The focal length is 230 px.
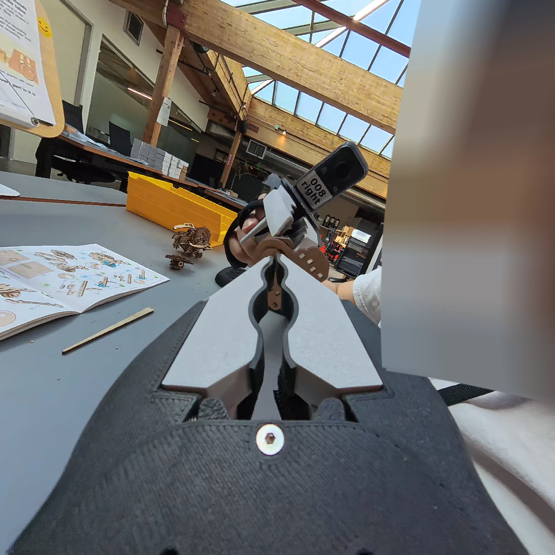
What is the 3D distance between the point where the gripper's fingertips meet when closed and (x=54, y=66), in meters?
0.639

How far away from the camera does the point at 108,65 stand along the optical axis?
14.468 feet

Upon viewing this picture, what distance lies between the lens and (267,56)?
382.8 cm

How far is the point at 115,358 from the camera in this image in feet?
0.687

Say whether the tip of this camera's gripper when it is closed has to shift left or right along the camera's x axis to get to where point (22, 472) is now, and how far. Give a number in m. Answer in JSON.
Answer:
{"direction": "left", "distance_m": 0.134}

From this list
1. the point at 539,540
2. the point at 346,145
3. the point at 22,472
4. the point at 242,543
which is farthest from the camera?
the point at 346,145

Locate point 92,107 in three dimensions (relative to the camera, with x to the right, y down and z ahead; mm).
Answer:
(-3526, -3255, 4448)

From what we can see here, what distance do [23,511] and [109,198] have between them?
0.801 m

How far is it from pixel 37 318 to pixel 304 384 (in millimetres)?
251

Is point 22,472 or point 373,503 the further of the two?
point 22,472

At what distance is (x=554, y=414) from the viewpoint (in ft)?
0.576

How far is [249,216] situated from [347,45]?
661.5cm

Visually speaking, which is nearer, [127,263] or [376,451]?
[376,451]

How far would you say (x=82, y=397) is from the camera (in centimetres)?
16.9

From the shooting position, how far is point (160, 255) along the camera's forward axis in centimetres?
47.1

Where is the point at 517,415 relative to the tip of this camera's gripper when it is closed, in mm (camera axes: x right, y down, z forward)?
(195, 126, 35)

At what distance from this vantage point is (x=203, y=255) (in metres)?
0.586

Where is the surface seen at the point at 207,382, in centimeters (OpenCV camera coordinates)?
(-2.0, 2.9, 6.5)

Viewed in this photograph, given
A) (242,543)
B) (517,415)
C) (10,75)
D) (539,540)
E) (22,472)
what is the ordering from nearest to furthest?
(242,543) < (22,472) < (539,540) < (517,415) < (10,75)

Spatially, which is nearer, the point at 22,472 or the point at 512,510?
the point at 22,472

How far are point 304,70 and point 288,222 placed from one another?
502.8cm

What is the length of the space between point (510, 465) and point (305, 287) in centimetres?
21.3

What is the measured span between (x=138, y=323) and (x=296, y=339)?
0.819 feet

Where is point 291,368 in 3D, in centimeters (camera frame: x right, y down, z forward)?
(0.4, 2.8, 7.1)

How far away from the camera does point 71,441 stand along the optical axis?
14.4cm

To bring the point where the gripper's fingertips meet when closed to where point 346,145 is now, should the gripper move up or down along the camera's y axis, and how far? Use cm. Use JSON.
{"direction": "up", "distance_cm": 12.9}

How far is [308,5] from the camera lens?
3.578 meters
